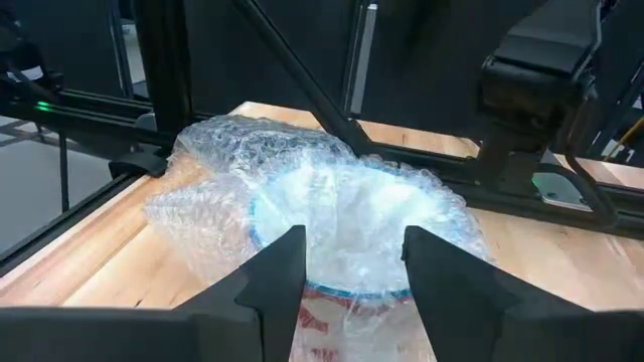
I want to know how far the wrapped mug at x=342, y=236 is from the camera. 14.8 cm or so.
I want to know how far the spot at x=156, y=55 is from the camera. 32.4 cm or so.
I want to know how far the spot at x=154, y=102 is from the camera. 35.0 cm or so.
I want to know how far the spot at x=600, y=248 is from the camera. 30.1 cm or so.
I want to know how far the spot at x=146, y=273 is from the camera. 23.3 cm or so.
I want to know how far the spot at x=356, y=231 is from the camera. 14.9 cm or so.
